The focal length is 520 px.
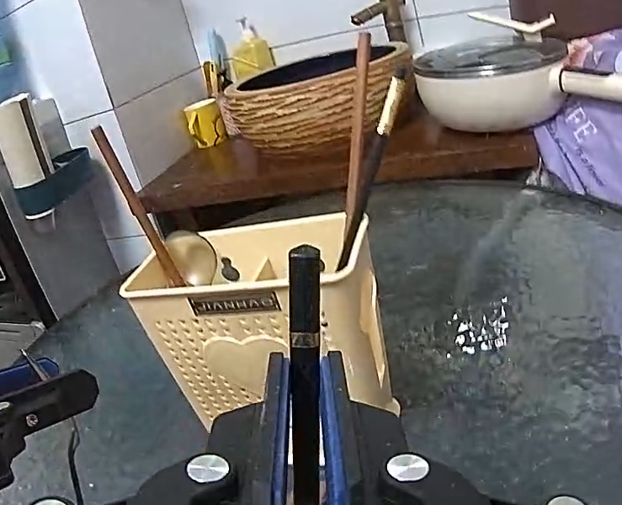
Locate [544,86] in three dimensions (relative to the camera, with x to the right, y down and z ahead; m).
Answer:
(0.371, -0.259, 0.731)

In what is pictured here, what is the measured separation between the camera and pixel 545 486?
273mm

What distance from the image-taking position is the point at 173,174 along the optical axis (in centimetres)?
111.8

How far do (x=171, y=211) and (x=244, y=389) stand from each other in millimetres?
785

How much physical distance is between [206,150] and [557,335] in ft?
3.307

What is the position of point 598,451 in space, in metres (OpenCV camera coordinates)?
(0.186, 0.130, 0.281)

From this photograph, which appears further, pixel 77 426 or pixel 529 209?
pixel 529 209

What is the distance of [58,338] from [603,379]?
59.0 cm

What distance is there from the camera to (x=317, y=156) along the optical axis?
3.083ft

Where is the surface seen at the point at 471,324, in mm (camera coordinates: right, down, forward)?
(140, 63, 434)

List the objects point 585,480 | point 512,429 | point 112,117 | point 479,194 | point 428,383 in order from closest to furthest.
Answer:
point 585,480, point 512,429, point 428,383, point 479,194, point 112,117

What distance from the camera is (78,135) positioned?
3.492ft

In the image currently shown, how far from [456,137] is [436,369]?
1.883ft

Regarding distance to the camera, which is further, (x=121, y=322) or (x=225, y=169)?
(x=225, y=169)

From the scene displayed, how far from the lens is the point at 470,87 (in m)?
0.763

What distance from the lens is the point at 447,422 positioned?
347mm

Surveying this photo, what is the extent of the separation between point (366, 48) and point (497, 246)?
31.3 centimetres

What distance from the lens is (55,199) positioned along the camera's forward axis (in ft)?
3.050

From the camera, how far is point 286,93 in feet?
2.831

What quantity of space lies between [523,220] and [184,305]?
42.3 centimetres

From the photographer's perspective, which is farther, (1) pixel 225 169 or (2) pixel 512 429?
(1) pixel 225 169

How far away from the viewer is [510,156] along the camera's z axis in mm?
778

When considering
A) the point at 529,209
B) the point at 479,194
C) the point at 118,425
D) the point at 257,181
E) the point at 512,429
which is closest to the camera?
the point at 512,429
